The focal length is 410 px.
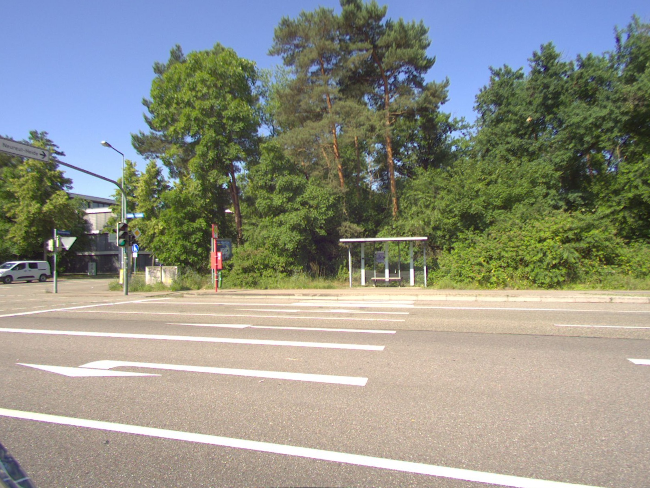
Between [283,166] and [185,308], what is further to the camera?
[283,166]

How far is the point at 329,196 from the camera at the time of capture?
2230 cm

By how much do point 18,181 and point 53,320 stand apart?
36873 mm

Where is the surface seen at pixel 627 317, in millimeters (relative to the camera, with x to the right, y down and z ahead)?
(6666, 1586, 9210)

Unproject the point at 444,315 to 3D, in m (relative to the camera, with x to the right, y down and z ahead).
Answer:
(2.90, 1.70, 10.00)

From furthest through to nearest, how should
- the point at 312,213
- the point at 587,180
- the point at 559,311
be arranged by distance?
the point at 587,180
the point at 312,213
the point at 559,311

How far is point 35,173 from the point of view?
38.2m

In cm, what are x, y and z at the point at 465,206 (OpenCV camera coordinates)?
(737, -192, 2163)

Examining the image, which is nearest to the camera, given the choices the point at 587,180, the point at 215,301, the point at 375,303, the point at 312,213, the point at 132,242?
the point at 375,303

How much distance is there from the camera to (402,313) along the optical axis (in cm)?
1050

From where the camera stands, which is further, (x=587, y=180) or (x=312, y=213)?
(x=587, y=180)

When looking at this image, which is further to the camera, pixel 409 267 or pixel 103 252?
pixel 103 252

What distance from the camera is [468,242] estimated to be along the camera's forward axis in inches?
953

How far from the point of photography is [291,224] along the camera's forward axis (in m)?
20.8

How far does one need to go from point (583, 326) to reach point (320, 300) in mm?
9388

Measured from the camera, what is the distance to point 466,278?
1908 cm

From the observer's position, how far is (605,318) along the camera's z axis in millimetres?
9127

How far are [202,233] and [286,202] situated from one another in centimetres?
614

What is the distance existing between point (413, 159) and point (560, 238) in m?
23.4

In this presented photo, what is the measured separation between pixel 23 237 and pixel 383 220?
107ft

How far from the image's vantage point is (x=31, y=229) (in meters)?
36.6

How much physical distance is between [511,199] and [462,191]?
2.56 m

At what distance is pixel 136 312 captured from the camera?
11552 millimetres
